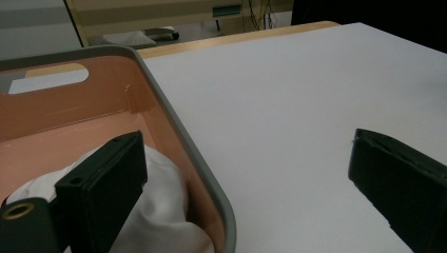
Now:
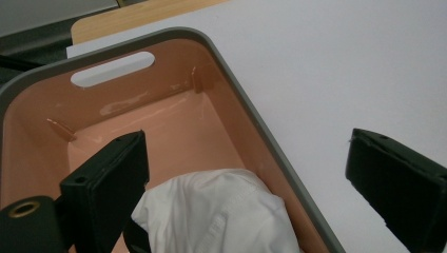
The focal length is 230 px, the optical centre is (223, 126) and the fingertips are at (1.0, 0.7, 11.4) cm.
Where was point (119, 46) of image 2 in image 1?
[51, 54]
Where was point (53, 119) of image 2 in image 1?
out of view
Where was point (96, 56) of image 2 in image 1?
[27, 60]
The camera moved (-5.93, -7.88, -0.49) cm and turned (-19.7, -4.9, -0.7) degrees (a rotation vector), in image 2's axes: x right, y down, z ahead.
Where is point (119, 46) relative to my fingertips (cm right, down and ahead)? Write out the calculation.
Same point in image 1: (51, 54)
Lens distortion: small
With the camera's turn undone = (51, 54) rotated by (19.7, 4.9, 0.7) degrees = (53, -42)
Parallax in y = -42 - 46 = -88 px
Pixels from centre = -42 - 126 = -168 px
Depth = (focal length * move down - pixels from centre * move ahead) / parallax = (230 * (-7.88) - (-168) * (-0.49)) / (-88) = (-1812.4 - 82.32) / (-88) = -1894.72 / (-88) = 21.5 cm
Right of the camera = (x - centre x) * depth / focal length = (119 - 223) * 21.5 / 230 = -9.7 cm
Down from the camera = (y - centre y) * depth / focal length = (46 - 126) * 21.5 / 230 = -7.5 cm
From the fingertips = (right, down, depth) - fingertips = (-9.7, -7.5, 21.5) - (1.0, 0.7, 11.4) = (-10.7, -8.2, 10.1) cm
Between the fingers? no
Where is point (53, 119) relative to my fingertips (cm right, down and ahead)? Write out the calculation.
Same point in image 1: out of view, so can't triangulate
Depth: about 23.7 cm
Right of the camera: about -17.8 cm
Down from the camera: about -0.7 cm
From the fingertips = (right, down, depth) - fingertips = (-17.8, -0.7, 23.7) - (1.0, 0.7, 11.4) = (-18.8, -1.4, 12.3) cm
Between the fingers? no
